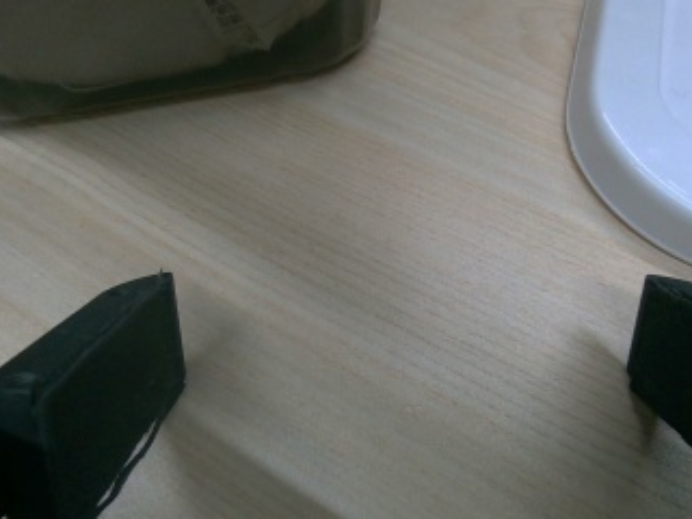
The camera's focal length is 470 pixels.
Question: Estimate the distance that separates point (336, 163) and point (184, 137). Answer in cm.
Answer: Around 4.2 cm, point to point.

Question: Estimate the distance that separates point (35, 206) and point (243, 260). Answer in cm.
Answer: Around 5.6 cm, point to point.

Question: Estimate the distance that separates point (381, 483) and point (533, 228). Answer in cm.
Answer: Around 6.7 cm, point to point.

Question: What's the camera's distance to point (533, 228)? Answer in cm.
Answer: About 11.1 cm.

